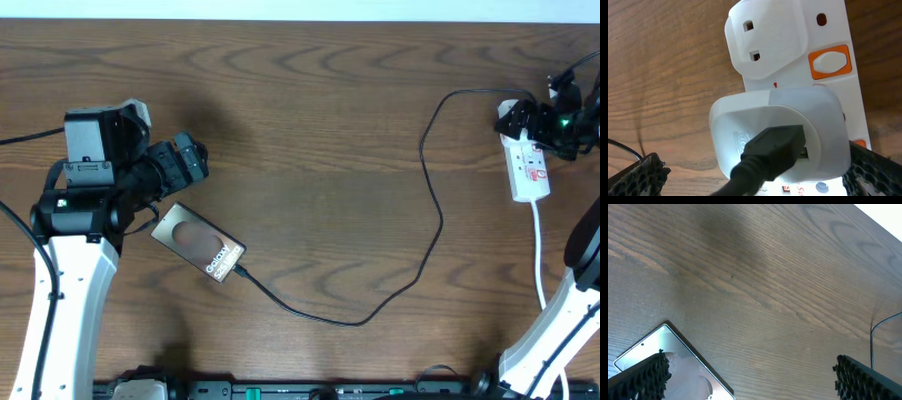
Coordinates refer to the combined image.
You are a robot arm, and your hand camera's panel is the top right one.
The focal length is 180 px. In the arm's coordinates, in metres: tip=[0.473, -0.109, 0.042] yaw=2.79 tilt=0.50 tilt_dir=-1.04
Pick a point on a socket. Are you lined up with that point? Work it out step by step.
Socket: pixel (827, 32)
Going straight down, the gripper lands at: (743, 161)
Error right in the picture: about 0.037 m
Error up in the picture: about 0.069 m
Picture right, in the arm's axes = (cos(yaw), sin(yaw)) = (cos(2.79), sin(2.79)) = (-0.939, 0.344)
Picture up, in the arm's axes = (-sin(yaw), cos(yaw)) = (-0.344, -0.939)
Move = error right * picture right + error up * picture up = 0.037 * (-0.939, 0.344) + 0.069 * (-0.344, -0.939) = (-0.058, -0.052) m
Target = tip + move = (0.473, -0.109) + (-0.058, -0.052) = (0.415, -0.161) m
Distance to move = sqrt((-0.058)^2 + (-0.052)^2) = 0.078 m
Lined up (within 0.02 m)? 0.078 >= 0.02, so no
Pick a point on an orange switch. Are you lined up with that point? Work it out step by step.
Orange switch: pixel (831, 60)
Going straight down, the gripper lands at: (743, 161)
Error right in the picture: about 0.041 m
Error up in the picture: about 0.054 m
Picture right, in the arm's axes = (cos(yaw), sin(yaw)) = (cos(2.79), sin(2.79)) = (-0.939, 0.344)
Picture up, in the arm's axes = (-sin(yaw), cos(yaw)) = (-0.344, -0.939)
Move = error right * picture right + error up * picture up = 0.041 * (-0.939, 0.344) + 0.054 * (-0.344, -0.939) = (-0.057, -0.037) m
Target = tip + move = (0.473, -0.109) + (-0.057, -0.037) = (0.416, -0.146) m
Distance to move = sqrt((-0.057)^2 + (-0.037)^2) = 0.068 m
Lined up (within 0.02 m)? 0.068 >= 0.02, so no
